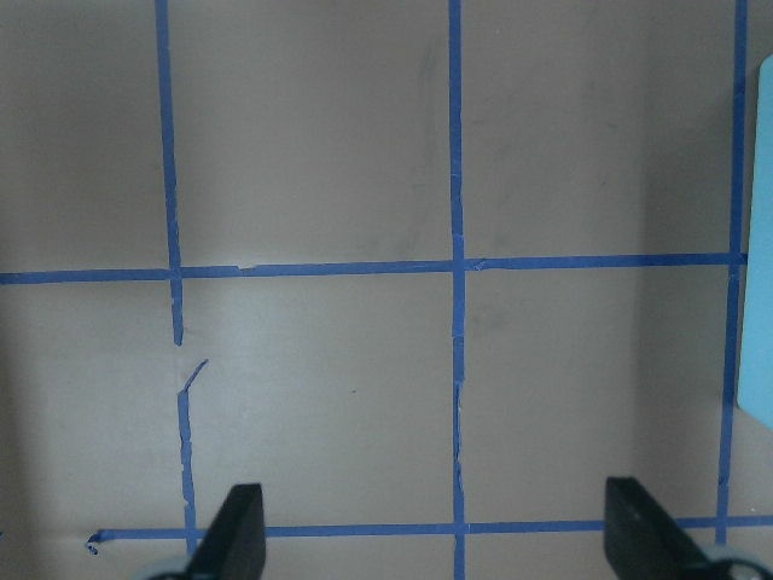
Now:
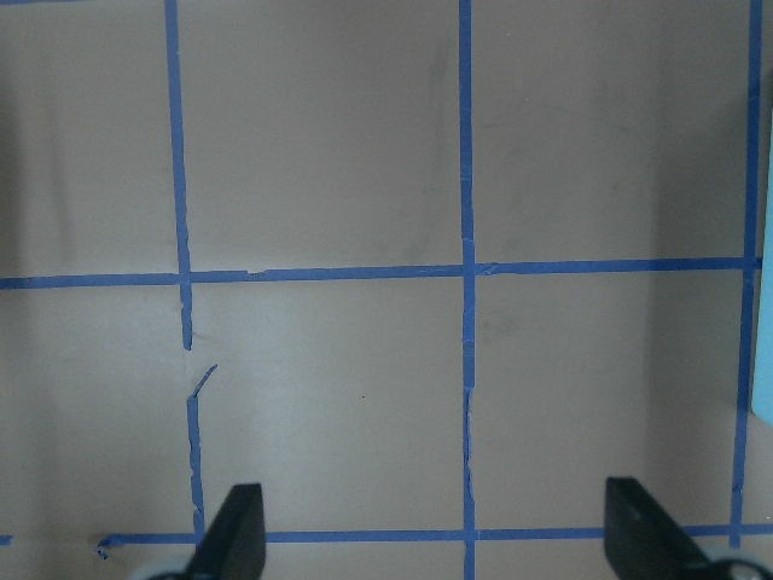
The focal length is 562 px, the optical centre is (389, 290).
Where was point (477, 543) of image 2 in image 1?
[467, 536]
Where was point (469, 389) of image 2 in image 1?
[459, 384]
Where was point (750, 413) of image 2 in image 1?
[736, 407]
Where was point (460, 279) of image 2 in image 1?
[450, 274]
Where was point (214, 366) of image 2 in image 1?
[204, 361]
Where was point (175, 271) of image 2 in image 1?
[166, 266]
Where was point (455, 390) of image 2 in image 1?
[445, 385]
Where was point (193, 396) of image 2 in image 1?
[184, 392]
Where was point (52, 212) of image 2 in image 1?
[42, 207]
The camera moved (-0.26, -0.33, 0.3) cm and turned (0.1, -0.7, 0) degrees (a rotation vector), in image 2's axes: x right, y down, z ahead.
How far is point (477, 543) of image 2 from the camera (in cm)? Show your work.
Match in image 1: (467, 536)
Lens distortion: small
With the camera's turn undone = (467, 536) rotated by (-0.1, 0.7, 0) degrees = (474, 538)
Parallax in y = 538 − 543 = -5 px, too small to triangulate
Estimated depth ≈ 50.9 cm
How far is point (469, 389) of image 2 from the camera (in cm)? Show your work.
Match in image 1: (459, 384)
Lens distortion: small
With the camera's turn undone = (459, 384) rotated by (-0.1, 0.7, 0) degrees = (466, 385)
Parallax in y = 385 − 389 = -4 px, too small to triangulate
Estimated depth ≈ 49.4 cm
